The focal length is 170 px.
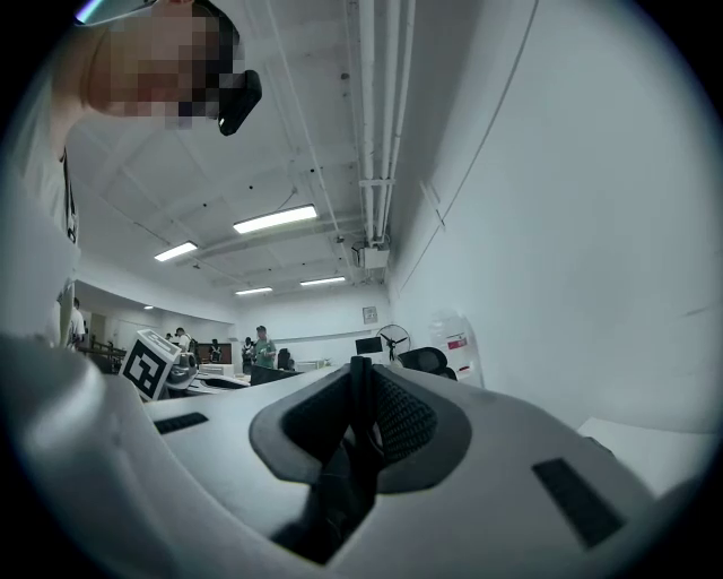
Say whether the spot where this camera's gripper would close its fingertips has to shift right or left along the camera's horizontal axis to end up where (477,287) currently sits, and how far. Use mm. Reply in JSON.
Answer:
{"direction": "right", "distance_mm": 846}

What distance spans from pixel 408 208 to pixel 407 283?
141.4 centimetres

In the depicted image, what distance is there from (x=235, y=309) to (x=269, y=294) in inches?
59.09

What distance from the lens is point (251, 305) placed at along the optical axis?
18.372ft

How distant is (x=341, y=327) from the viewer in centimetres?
541.7

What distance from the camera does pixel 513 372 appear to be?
29.87 inches

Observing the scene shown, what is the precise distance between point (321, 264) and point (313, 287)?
44.87 inches

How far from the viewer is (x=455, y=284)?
1.432 metres

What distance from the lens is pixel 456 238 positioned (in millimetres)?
1295

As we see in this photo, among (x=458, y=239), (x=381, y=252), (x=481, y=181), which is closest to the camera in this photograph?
(x=481, y=181)

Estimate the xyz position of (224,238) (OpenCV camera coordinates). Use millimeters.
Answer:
(-3303, -1141, 3316)

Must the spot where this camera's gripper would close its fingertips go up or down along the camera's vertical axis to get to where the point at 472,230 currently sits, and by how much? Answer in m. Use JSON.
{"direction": "up", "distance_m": 0.450}

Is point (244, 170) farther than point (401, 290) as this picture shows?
No

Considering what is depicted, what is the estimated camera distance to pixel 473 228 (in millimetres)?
1045

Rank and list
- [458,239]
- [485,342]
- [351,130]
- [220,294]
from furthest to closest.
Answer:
[220,294]
[351,130]
[458,239]
[485,342]

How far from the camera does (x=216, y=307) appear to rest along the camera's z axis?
15.975 ft

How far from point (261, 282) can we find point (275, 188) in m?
3.751

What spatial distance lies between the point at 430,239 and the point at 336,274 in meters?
3.987

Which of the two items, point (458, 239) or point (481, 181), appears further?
point (458, 239)

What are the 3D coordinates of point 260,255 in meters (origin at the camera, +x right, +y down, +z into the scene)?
(-2.684, -0.810, 4.023)

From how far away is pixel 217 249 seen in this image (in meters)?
3.421

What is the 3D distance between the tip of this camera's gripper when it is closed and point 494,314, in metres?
1.222

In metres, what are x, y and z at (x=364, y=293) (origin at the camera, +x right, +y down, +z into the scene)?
(0.033, 0.248, 5.698)

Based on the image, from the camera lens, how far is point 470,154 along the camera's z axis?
2.782 feet

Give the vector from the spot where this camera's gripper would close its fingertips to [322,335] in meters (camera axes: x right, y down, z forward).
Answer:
(-1.324, 1.554, 5.258)

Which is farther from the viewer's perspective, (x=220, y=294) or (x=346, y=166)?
(x=220, y=294)

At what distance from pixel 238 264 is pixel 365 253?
365.3cm
